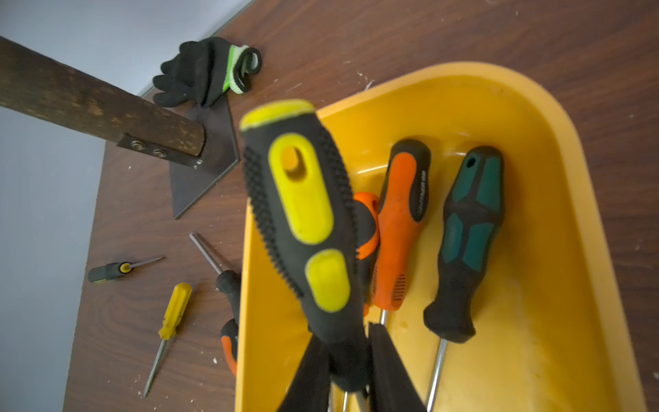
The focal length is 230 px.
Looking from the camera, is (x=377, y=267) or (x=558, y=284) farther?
(x=377, y=267)

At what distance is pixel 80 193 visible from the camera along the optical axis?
535 millimetres

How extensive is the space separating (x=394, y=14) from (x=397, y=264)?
20.3 cm

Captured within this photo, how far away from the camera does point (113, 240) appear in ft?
1.48

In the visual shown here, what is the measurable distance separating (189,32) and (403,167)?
44.7cm

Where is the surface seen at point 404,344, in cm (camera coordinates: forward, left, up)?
(15.0, -4.2, -8.3)

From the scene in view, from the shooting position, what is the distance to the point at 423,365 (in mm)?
143

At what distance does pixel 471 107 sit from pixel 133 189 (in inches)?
22.49

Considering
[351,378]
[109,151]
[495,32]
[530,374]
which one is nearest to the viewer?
[351,378]

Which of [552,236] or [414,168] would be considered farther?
[414,168]

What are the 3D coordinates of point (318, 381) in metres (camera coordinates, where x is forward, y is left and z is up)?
(0.062, 0.006, -0.044)

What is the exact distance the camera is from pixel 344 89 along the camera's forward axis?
0.22 m

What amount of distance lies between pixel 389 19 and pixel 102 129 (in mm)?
299

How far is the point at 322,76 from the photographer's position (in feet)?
0.78

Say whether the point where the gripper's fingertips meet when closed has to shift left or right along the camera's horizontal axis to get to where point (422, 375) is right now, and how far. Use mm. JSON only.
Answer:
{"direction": "right", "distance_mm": 50}

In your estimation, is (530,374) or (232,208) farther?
(232,208)

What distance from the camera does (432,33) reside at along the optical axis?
0.599 feet

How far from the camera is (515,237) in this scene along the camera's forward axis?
0.424ft

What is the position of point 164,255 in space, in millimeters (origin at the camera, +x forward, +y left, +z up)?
(341, 260, -67)

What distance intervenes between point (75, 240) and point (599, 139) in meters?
0.84

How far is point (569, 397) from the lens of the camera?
9.7 cm

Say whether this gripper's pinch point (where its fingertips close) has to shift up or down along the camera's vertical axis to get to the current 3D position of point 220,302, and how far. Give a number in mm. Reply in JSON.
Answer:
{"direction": "down", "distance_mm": 49}

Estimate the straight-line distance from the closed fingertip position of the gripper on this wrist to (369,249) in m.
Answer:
0.06

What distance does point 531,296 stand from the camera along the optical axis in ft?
0.40

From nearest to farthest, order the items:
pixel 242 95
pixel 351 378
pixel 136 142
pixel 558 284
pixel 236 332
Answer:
pixel 351 378 → pixel 558 284 → pixel 236 332 → pixel 136 142 → pixel 242 95

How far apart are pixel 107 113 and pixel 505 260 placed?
36.3 cm

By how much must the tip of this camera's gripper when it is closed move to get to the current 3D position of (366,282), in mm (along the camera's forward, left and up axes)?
(56, -17, 5)
